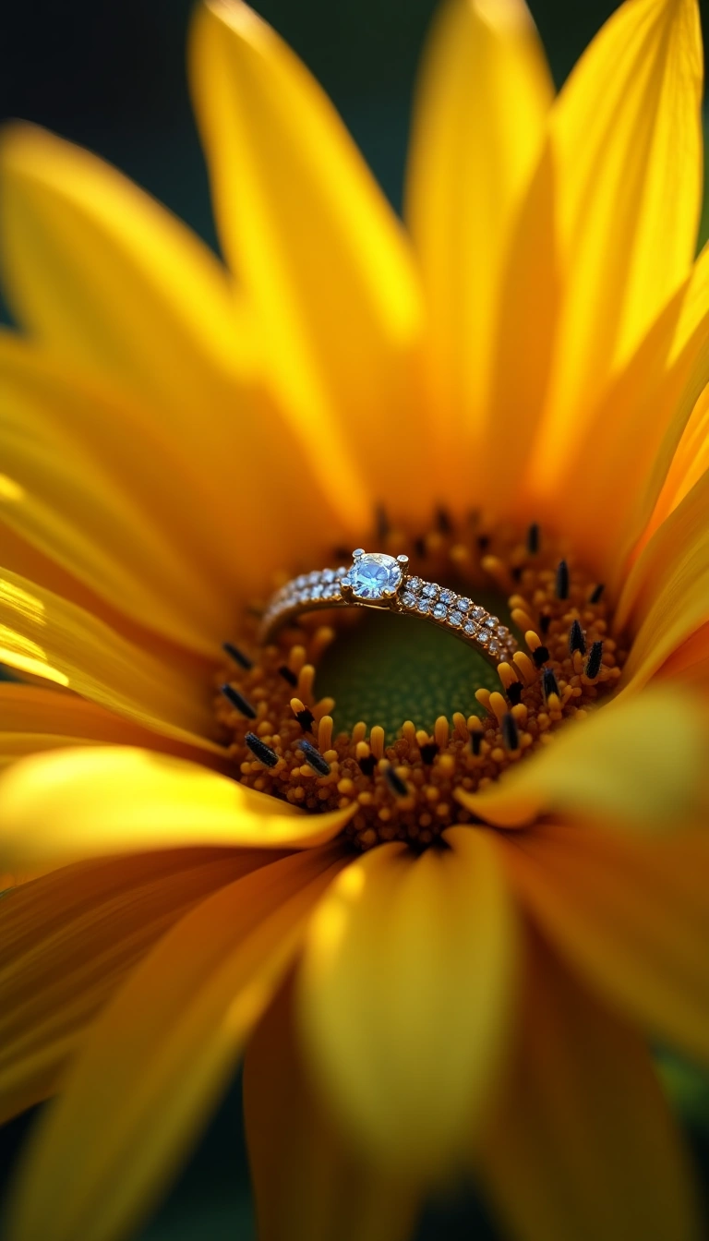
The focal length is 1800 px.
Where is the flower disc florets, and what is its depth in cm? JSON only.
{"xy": [447, 747], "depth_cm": 13.6}
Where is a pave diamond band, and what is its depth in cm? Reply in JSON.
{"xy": [394, 597], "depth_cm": 14.5}
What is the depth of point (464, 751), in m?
0.13
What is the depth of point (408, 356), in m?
0.15
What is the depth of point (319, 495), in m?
0.16
